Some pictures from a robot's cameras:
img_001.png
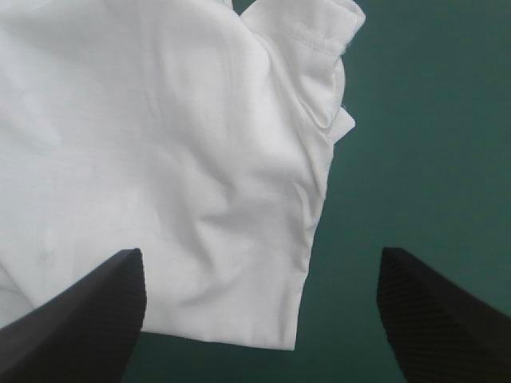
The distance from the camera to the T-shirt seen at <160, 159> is 27 centimetres.
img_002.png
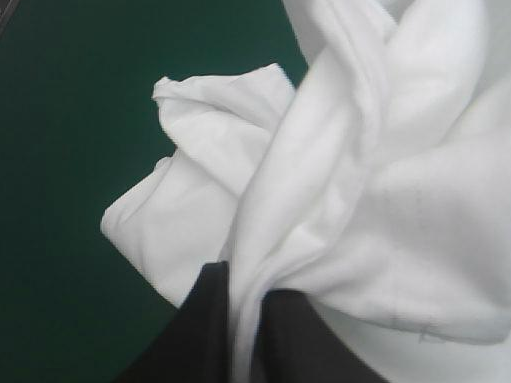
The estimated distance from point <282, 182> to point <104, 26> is 44 centimetres.
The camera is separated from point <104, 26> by 50 centimetres.
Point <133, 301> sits 39 centimetres from the camera.
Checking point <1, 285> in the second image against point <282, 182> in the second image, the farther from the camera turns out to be point <1, 285> in the second image.
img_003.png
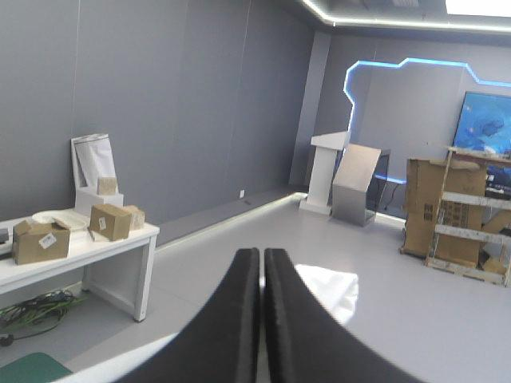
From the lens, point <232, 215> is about 475 centimetres away.
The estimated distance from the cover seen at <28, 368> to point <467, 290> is 400 centimetres.
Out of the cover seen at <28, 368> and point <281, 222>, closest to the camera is the cover seen at <28, 368>.
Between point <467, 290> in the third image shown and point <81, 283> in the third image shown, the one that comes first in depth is point <81, 283> in the third image shown.
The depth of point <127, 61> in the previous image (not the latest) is 46 centimetres.
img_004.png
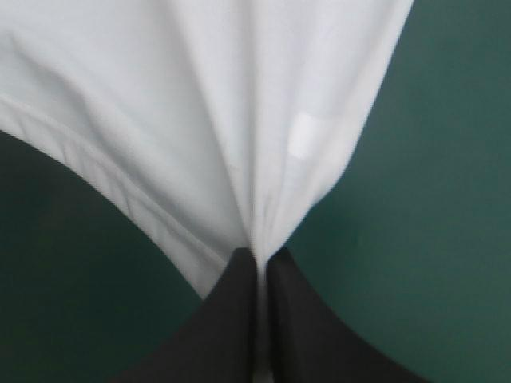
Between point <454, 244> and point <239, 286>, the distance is 21 centimetres.
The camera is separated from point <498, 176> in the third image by 491 centimetres.
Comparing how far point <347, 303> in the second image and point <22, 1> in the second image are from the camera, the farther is point <22, 1> in the second image.
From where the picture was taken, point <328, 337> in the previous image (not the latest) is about 7 centimetres away.
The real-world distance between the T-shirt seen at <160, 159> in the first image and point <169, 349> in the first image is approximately 13 centimetres.
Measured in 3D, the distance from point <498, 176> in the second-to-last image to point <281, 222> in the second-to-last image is 272 centimetres.
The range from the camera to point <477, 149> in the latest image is 25 centimetres.
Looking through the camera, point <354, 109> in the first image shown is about 27 centimetres away.
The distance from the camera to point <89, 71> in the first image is 27 centimetres.
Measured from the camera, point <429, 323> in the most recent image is 26 centimetres away.
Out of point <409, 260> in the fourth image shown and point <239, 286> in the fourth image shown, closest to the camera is point <239, 286> in the fourth image shown.
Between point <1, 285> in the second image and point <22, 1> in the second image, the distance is 35 centimetres.
